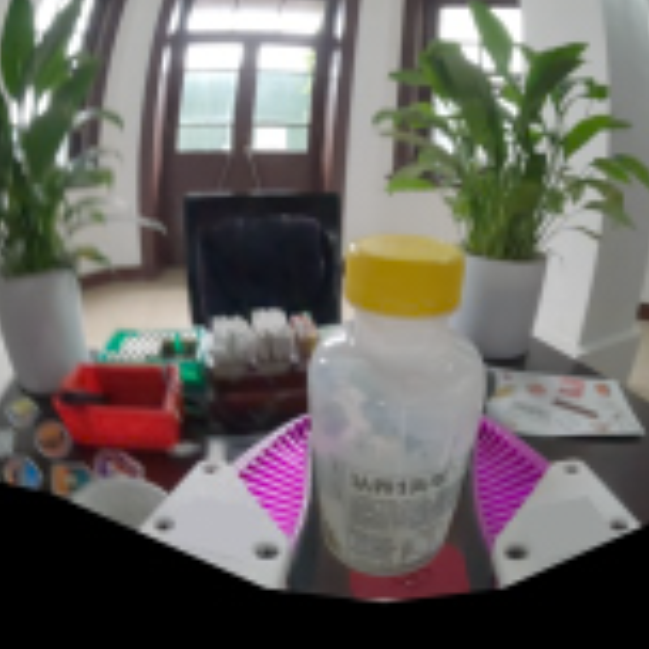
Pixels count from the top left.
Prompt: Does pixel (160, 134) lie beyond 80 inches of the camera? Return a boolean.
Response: True

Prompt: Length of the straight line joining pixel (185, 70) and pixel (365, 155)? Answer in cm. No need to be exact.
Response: 193 centimetres

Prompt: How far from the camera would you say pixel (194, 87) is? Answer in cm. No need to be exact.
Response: 281 centimetres

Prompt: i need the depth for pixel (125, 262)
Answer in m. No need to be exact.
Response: 2.99 metres

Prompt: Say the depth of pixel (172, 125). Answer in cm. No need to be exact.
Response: 291 centimetres

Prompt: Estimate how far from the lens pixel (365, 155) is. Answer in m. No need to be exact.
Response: 2.99 metres

